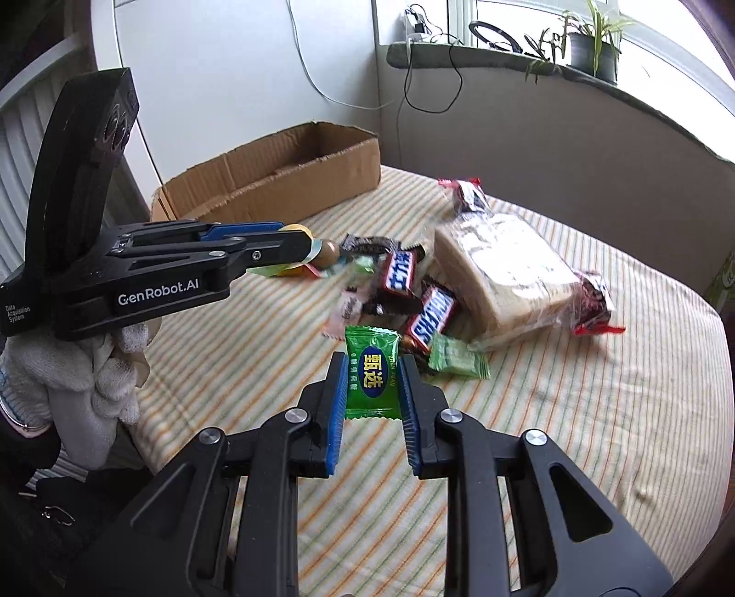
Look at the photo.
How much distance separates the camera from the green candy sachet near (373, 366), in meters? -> 0.115 m.
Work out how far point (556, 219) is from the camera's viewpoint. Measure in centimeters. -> 59.2 cm.
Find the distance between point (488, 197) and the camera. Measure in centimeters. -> 30.9 cm.
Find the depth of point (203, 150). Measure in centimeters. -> 38.2 cm.
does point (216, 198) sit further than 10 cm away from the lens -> Yes.
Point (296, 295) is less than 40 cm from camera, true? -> Yes.
